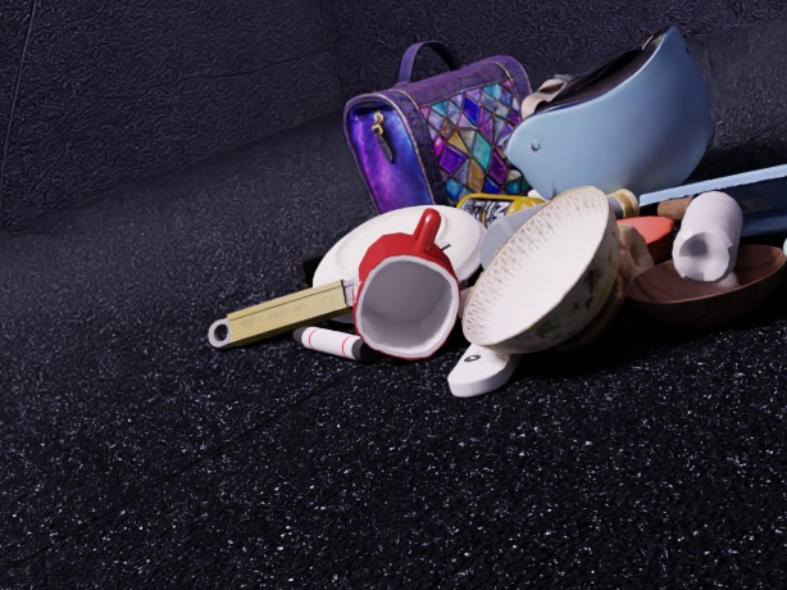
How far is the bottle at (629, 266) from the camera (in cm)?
94.5
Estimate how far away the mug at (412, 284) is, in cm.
96.2
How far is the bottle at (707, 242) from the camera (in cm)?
86.4
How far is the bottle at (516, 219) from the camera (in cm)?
110.9
